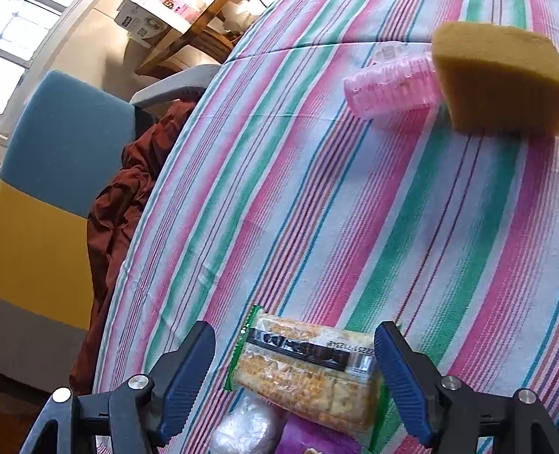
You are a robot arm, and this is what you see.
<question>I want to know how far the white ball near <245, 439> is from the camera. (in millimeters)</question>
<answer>roughly 134 mm</answer>
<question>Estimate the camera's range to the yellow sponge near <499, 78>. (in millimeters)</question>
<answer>roughly 91 mm</answer>
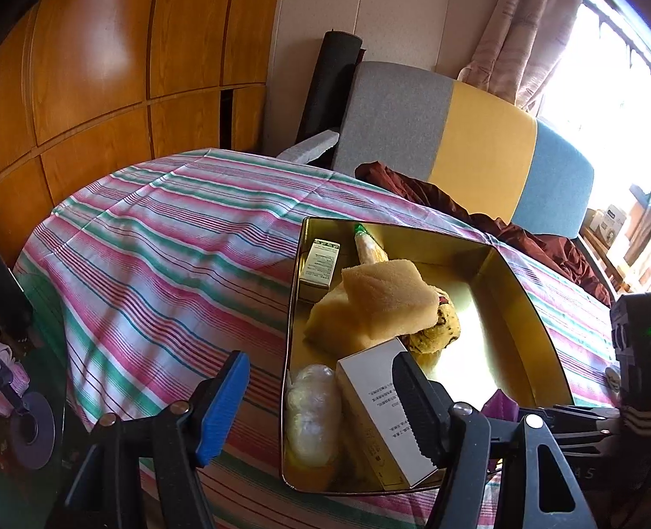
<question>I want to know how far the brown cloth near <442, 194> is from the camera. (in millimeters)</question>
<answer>roughly 572 mm</answer>
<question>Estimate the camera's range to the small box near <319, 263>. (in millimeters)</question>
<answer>roughly 275 mm</answer>
